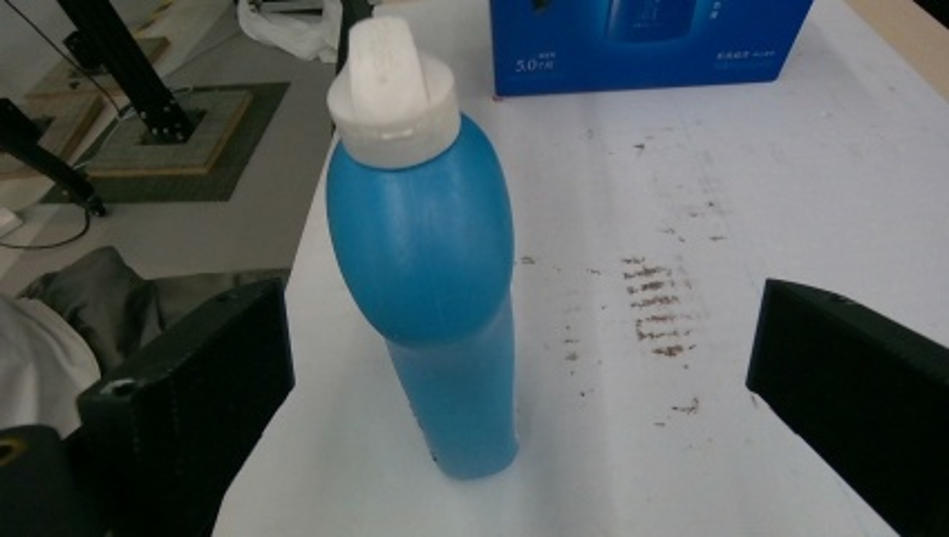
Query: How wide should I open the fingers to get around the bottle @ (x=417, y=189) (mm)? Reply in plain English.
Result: The width of the bottle @ (x=417, y=189) is 48 mm.
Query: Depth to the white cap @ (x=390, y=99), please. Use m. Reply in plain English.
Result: From the lens, the white cap @ (x=390, y=99) is about 0.114 m away.
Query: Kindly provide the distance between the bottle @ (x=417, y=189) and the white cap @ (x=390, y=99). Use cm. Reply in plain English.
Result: distance from the bottle @ (x=417, y=189) to the white cap @ (x=390, y=99) is roughly 2.2 cm
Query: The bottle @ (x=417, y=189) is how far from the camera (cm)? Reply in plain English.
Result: Along the camera's viewing axis, the bottle @ (x=417, y=189) is 12.2 cm out.
